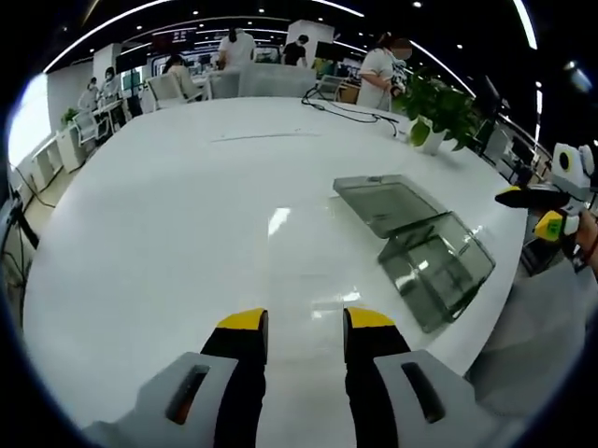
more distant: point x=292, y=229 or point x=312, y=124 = point x=312, y=124
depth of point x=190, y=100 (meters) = 1.39
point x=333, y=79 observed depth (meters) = 2.34
